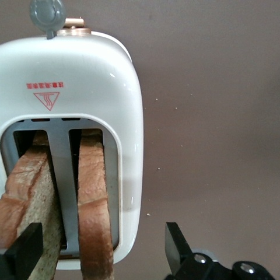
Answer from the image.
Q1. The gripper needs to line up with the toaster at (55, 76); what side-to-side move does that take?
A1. 30 mm left

